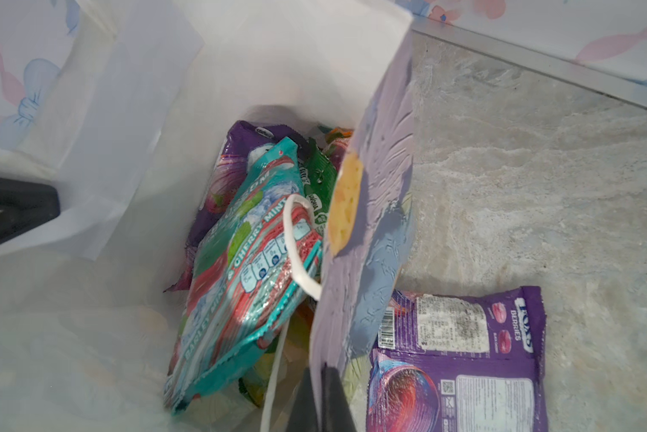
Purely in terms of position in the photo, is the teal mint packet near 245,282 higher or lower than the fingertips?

higher

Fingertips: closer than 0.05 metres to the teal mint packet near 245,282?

nope

